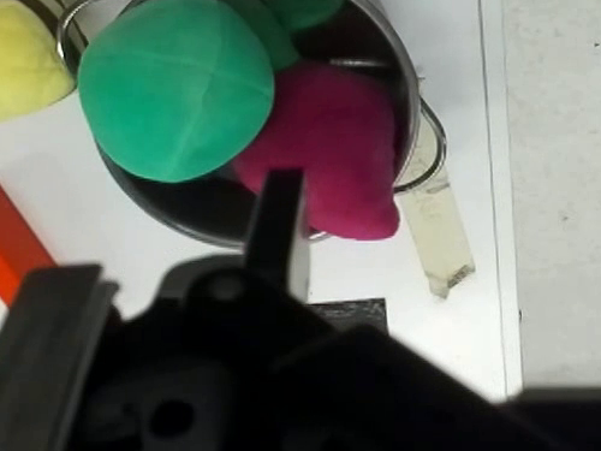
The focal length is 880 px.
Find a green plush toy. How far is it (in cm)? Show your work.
Location: (178, 88)
Opposite edges: (102, 150), (248, 25)
Apparent span = sqrt((248 - 102)**2 + (150 - 25)**2) = 192 px
Real span ~ 6.2 cm
Depth = focal length * real span / apparent span = 880 * 6.2 / 192 = 28.4 cm
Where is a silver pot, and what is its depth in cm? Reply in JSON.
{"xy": [204, 205], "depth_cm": 35.2}
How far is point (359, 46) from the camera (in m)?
0.338
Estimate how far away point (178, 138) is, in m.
0.276
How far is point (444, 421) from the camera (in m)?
0.086
